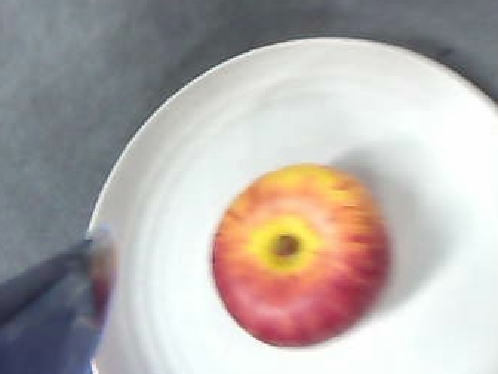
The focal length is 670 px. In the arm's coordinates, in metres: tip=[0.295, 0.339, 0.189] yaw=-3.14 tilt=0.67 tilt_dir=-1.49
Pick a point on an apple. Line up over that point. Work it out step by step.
Apple: pixel (300, 253)
Going straight down, the gripper lands at: (351, 281)
Error right in the image ≈ -0.019 m
Error up in the image ≈ 0.010 m
Image right, in the arm's axes = (cos(yaw), sin(yaw)) = (cos(-3.14), sin(-3.14)) = (-1.000, -0.002)
Image up, in the arm's axes = (-sin(yaw), cos(yaw)) = (0.002, -1.000)
Move = error right · image right + error up · image up = -0.019 · (-1.000, -0.002) + 0.010 · (0.002, -1.000) = (0.019, -0.010) m
New position = tip + move = (0.295, 0.339) + (0.019, -0.010) = (0.314, 0.329) m
Length of the move = √(0.019² + (-0.010)²) = 0.021 m
Lined up before moving (within 0.02 m)? 0.021 ≥ 0.02, so no
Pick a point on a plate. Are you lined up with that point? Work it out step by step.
Plate: pixel (443, 152)
Going straight down, the gripper lands at: (351, 281)
Error right in the image ≈ 0.039 m
Error up in the image ≈ 0.060 m
Image right, in the arm's axes = (cos(yaw), sin(yaw)) = (cos(-3.14), sin(-3.14)) = (-1.000, -0.002)
Image up, in the arm's axes = (-sin(yaw), cos(yaw)) = (0.002, -1.000)
Move = error right · image right + error up · image up = 0.039 · (-1.000, -0.002) + 0.060 · (0.002, -1.000) = (-0.039, -0.060) m
New position = tip + move = (0.295, 0.339) + (-0.039, -0.060) = (0.256, 0.279) m
Length of the move = √((-0.039)² + (-0.060)²) = 0.072 m
Lined up (within 0.02 m)? 0.072 ≥ 0.02, so no
